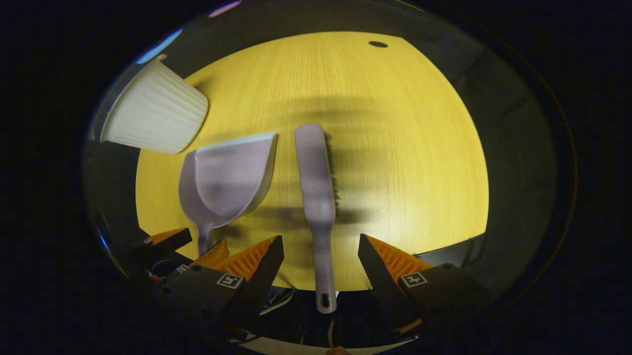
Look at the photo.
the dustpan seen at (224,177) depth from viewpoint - 24 cm
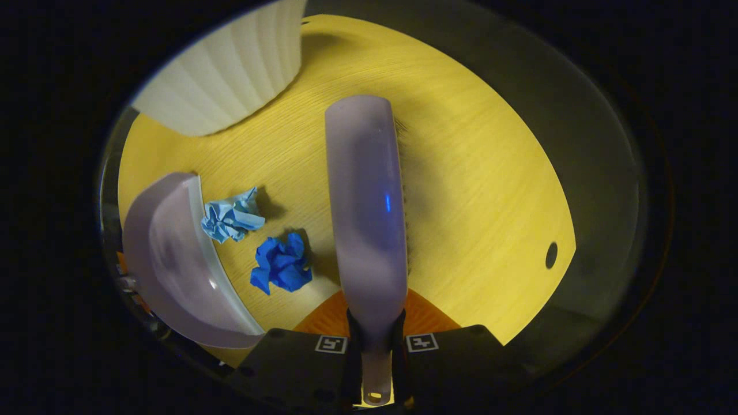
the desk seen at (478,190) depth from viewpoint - 17 cm
